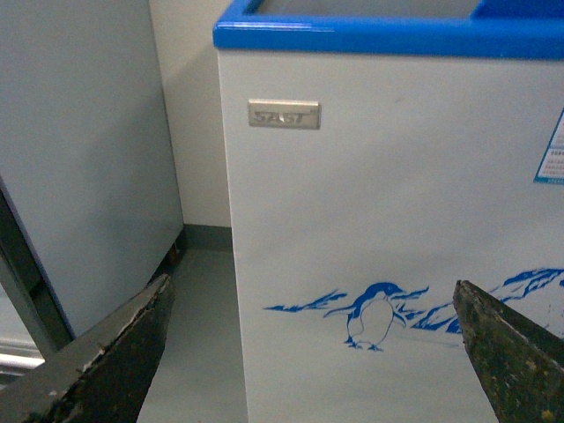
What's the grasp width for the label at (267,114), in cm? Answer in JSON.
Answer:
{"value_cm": 2.5}
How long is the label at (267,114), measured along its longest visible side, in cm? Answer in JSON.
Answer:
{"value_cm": 6.9}
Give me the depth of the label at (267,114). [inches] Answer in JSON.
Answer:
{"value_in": 13.6}
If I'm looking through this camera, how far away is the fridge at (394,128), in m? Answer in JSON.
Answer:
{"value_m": 0.330}
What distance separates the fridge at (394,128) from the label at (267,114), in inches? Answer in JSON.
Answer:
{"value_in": 4.8}
